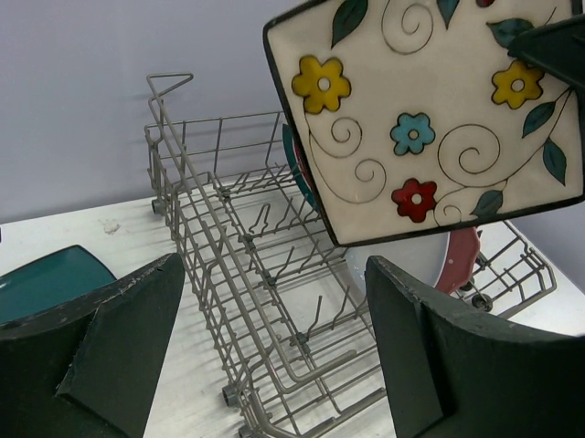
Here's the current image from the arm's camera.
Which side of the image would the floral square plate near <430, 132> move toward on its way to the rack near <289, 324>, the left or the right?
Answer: Left
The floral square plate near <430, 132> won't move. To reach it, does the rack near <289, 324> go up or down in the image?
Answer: Up
